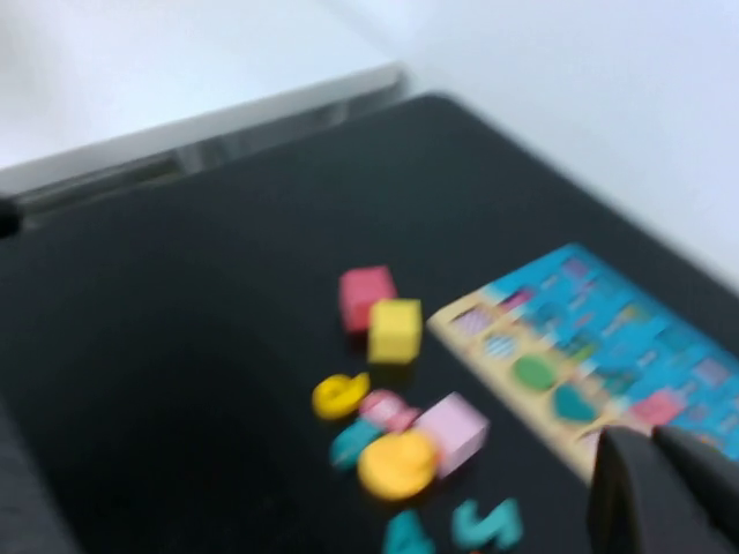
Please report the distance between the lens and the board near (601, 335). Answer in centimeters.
55 centimeters

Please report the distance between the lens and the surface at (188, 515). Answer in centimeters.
44 centimeters

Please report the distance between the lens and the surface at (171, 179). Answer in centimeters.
67 centimeters

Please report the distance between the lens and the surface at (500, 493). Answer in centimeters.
45 centimeters

